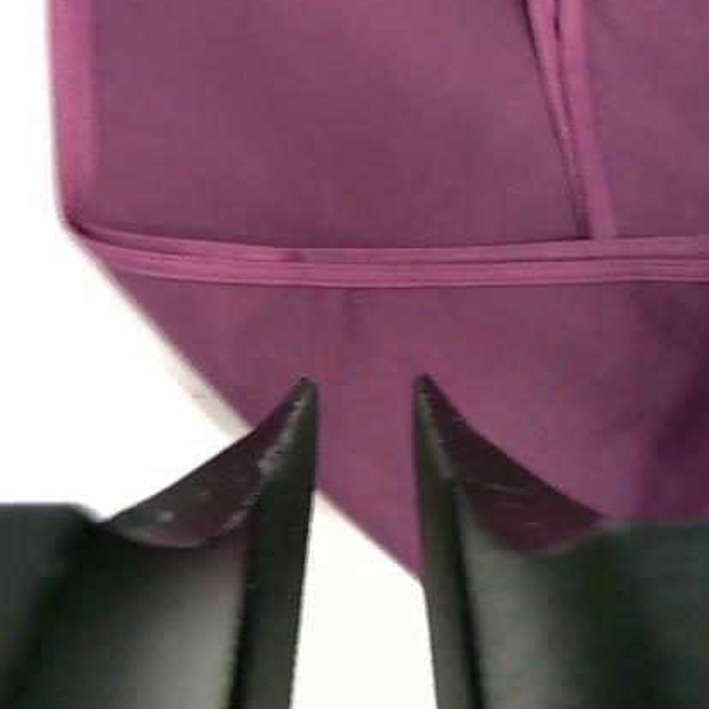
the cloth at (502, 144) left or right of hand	right
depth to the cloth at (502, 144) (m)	0.24
